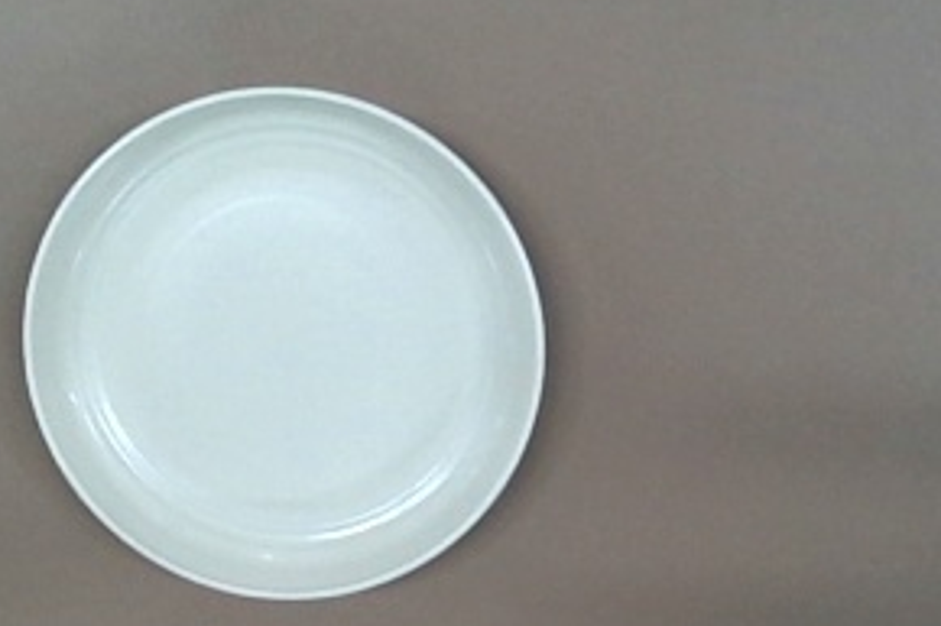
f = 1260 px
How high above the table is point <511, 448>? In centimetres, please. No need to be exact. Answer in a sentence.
Point <511, 448> is 2 centimeters above the table.
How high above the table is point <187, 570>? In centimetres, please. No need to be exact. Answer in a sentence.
Point <187, 570> is 2 centimeters above the table.
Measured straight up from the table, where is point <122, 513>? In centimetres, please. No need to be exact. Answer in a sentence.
Measured up from the table, point <122, 513> is at 2 centimeters.
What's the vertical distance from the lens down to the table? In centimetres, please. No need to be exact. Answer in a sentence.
The camera is 49 centimeters above the table.
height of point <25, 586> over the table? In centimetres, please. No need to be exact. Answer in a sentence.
Point <25, 586> is 0 centimeters above the table.
